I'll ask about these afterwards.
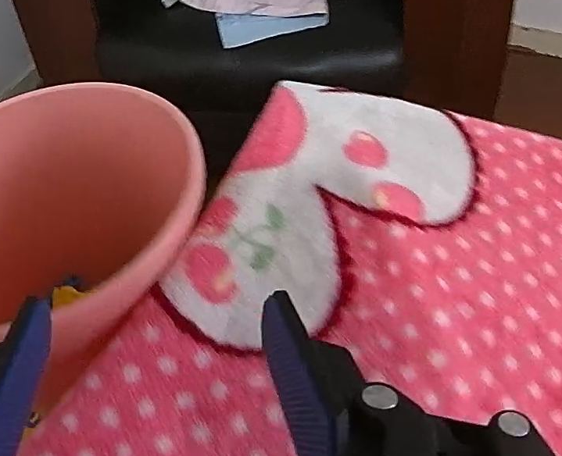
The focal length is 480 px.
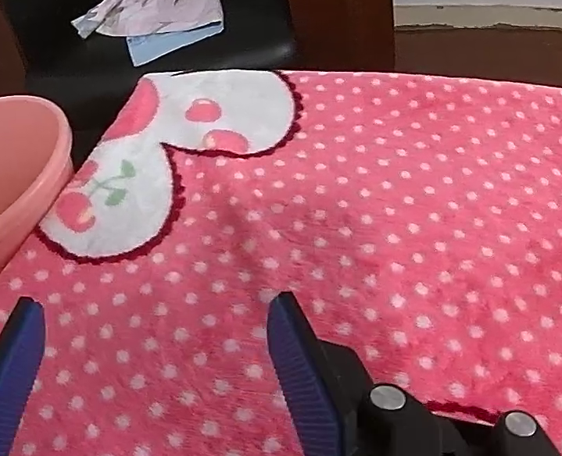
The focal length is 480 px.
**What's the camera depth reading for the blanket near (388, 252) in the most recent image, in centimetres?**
Around 26.5 centimetres.

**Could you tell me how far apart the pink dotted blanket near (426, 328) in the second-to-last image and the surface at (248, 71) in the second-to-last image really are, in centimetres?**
Around 60.0 centimetres.

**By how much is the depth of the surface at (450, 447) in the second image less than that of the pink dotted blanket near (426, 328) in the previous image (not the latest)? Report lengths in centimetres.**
14.8 centimetres.

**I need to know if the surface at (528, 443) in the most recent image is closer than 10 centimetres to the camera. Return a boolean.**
True

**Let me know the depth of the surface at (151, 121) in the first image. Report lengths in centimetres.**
Around 31.1 centimetres.

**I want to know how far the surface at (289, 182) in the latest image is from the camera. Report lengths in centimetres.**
Around 31.0 centimetres.

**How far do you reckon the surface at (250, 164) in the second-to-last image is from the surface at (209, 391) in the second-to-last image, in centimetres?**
Around 14.6 centimetres.

